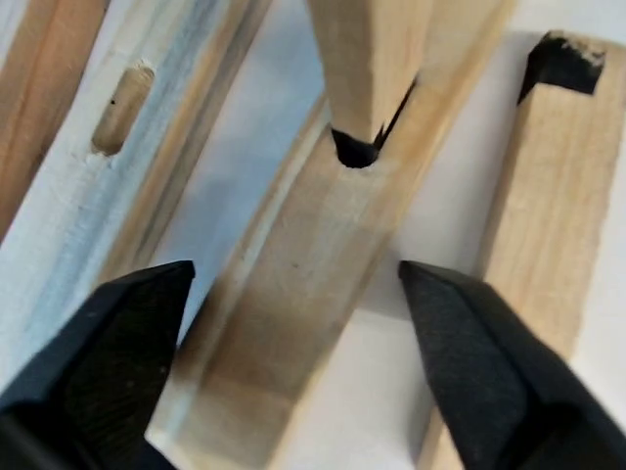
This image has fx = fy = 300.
Depth check: is the surface at (327, 213) in front of the surface at (204, 221) from the camera's point of view? Return JSON.
=> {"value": true}
Less than 60 millimetres from the camera: is that where the surface at (296, 271) is? Return JSON.
=> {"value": false}
How far is the surface at (43, 319) away from the surface at (515, 209) (millimeters)? Return JSON.
=> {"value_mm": 153}
Given 66 millimetres, is the surface at (498, 170) nearer the camera than that? Return JSON.
=> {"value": false}
I'd like the distance from the camera to the surface at (43, 319). In millimeters, please. Return JSON.
=> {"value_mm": 100}
From where this photo was taken, how far away is the surface at (248, 328) (millimeters)? Return JSON.
=> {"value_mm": 85}
